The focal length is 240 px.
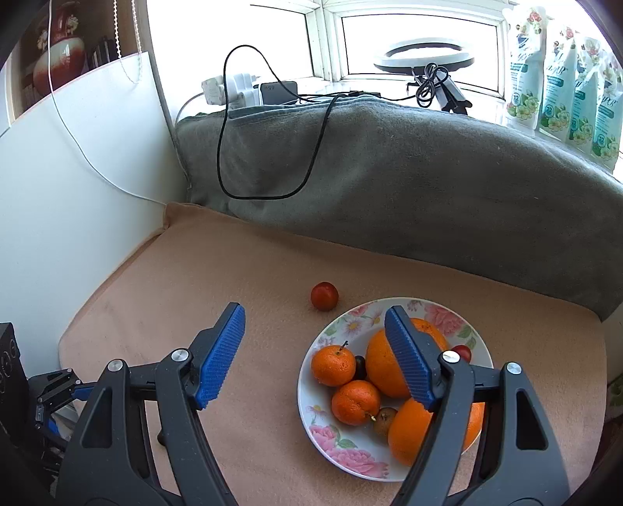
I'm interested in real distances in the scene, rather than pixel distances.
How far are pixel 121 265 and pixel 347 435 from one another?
0.48 m

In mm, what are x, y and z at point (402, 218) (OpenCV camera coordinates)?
(94, -29, 240)

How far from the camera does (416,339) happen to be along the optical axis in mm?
82

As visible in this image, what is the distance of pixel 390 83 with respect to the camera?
28.81 inches

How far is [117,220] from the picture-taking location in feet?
1.14

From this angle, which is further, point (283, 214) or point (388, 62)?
point (388, 62)

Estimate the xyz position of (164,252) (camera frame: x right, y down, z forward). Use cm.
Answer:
(-28.1, 1.3, 39.0)

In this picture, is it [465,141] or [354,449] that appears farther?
[465,141]

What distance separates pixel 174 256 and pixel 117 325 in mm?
165

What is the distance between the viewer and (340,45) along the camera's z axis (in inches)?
28.83

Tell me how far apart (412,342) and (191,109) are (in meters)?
0.52

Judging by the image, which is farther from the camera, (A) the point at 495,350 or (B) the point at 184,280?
(B) the point at 184,280

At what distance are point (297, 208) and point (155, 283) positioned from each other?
26.7 cm

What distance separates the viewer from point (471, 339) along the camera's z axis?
18.2 centimetres

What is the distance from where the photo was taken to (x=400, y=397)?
158 mm

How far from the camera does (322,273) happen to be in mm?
307

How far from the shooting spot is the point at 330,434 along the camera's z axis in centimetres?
14.8
